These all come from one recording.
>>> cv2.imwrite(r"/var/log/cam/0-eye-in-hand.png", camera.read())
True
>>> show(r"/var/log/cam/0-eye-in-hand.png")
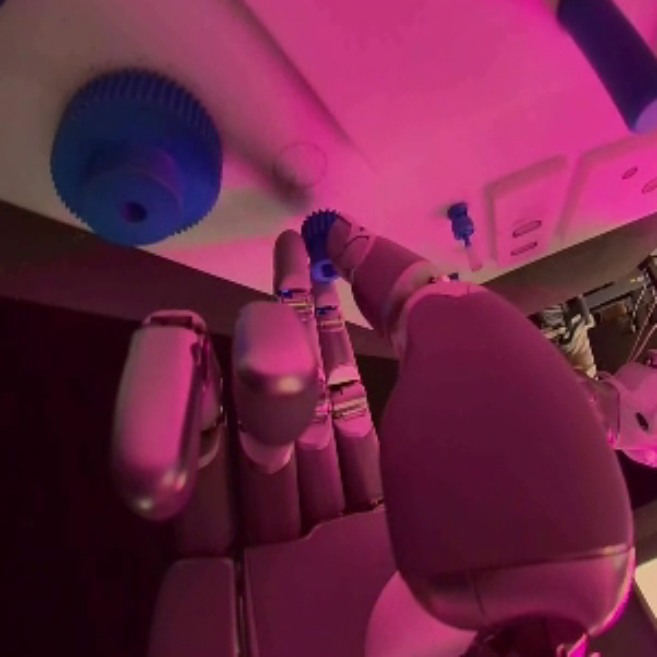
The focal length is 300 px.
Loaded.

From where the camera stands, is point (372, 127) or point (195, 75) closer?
point (195, 75)
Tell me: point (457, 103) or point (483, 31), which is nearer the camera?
point (483, 31)
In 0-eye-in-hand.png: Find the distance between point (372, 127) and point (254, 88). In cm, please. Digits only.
4.1
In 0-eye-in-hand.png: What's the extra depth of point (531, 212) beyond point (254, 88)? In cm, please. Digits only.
7.6
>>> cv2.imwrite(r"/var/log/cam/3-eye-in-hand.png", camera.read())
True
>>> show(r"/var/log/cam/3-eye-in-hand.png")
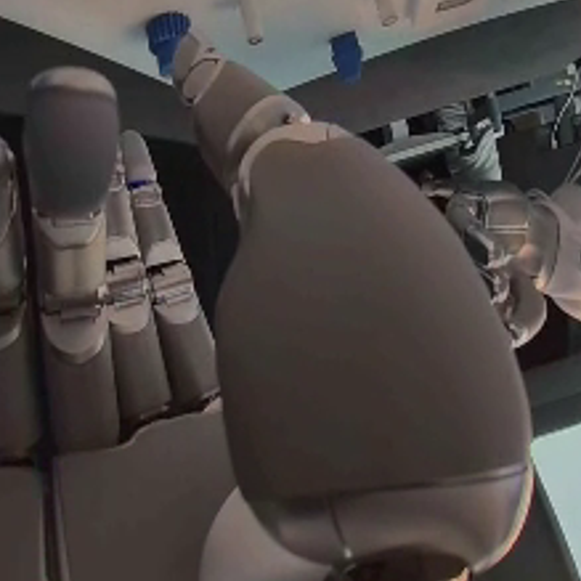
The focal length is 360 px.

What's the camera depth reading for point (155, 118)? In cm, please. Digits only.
27.5
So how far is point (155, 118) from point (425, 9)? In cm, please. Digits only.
22.4
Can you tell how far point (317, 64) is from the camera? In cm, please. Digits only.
25.0
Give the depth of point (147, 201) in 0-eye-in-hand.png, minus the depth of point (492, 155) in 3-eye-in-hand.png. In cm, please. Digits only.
-135.7
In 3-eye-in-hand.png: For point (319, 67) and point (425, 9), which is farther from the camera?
point (319, 67)
